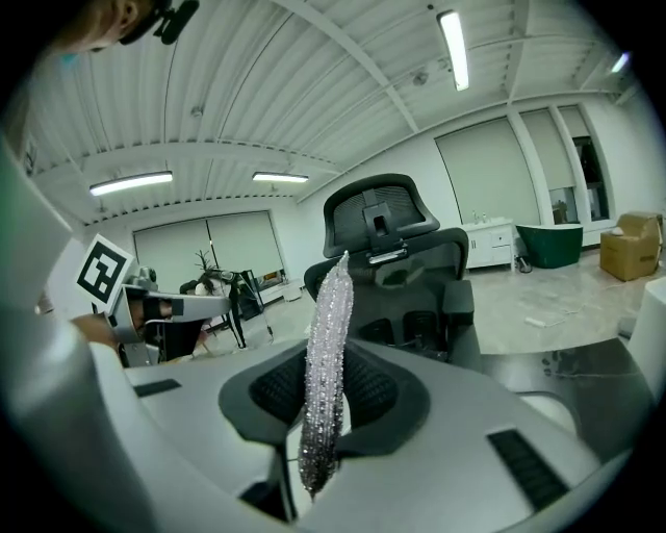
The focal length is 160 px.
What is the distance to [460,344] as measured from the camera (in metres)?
0.160

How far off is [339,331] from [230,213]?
450.3 centimetres

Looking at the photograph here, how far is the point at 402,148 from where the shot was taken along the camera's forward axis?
2607 mm

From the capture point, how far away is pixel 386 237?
345 mm

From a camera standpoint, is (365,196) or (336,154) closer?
(365,196)

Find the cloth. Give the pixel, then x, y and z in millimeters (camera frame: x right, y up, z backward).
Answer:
(326, 353), at (-3, -53, -85)

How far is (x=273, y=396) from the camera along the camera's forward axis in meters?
0.060

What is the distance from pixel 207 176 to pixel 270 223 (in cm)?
221.7

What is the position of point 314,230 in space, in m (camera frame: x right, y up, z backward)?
(-0.492, 0.982, -4.669)

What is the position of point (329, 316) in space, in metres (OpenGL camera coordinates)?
(-0.001, -0.033, -0.093)

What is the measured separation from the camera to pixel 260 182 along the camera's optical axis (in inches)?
128.10

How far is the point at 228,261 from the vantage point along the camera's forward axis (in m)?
3.470

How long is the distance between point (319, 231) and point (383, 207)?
4.308 m

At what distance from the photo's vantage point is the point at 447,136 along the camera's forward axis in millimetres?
2032

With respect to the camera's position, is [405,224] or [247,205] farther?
[247,205]

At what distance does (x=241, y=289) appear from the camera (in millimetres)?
3201

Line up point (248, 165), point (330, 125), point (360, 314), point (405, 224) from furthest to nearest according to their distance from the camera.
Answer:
point (248, 165) → point (330, 125) → point (360, 314) → point (405, 224)

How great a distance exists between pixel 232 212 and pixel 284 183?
152.1 centimetres
